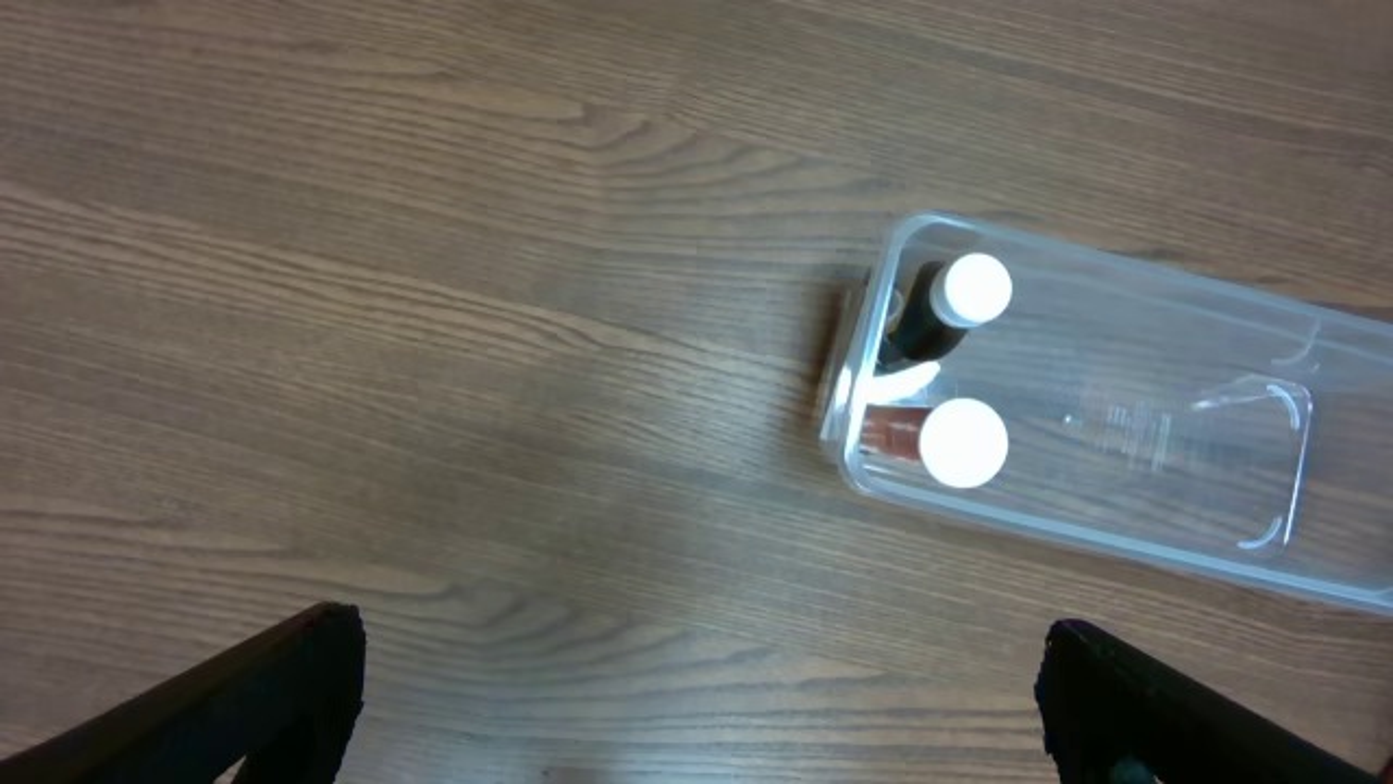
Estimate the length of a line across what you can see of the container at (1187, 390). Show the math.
True span ≈ 17.6 cm
Edges: (1095, 549), (1161, 267)
Apparent span = √((1161 − 1095)² + (549 − 267)²) = 290 px
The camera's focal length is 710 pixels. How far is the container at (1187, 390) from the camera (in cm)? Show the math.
Distance = focal length × true span / apparent span = 710 × 17.6 / 290 = 43.1 cm
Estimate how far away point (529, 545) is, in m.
0.40
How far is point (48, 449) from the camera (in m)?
0.38
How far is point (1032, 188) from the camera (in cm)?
42.7
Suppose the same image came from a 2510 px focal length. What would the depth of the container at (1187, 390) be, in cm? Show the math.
Distance = focal length × true span / apparent span = 2510 × 17.6 / 290 = 152.3 cm
